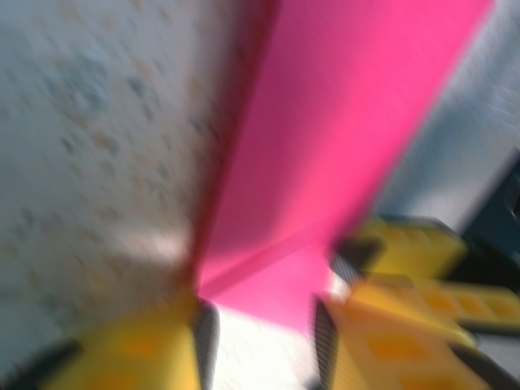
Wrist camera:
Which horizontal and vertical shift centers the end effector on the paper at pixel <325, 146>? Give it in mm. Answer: right: 17 millimeters, then up: 44 millimeters
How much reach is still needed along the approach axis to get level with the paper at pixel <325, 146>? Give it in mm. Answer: 18 millimeters
